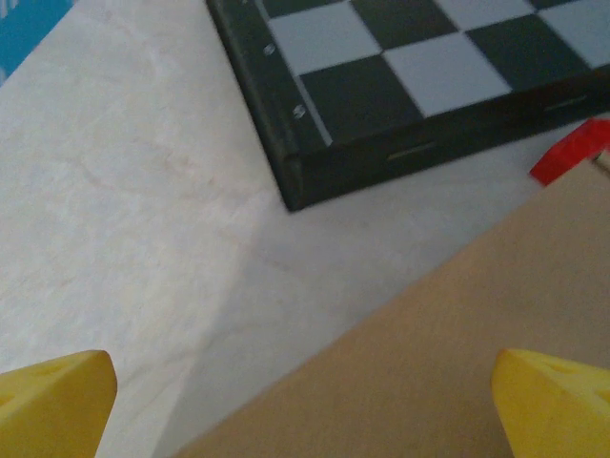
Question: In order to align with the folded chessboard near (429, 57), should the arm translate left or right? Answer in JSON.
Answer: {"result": "right"}

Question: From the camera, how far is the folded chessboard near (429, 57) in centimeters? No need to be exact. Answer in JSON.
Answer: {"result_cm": 16}

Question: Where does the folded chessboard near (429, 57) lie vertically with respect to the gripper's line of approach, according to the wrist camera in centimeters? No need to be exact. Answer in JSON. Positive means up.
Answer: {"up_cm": 7}

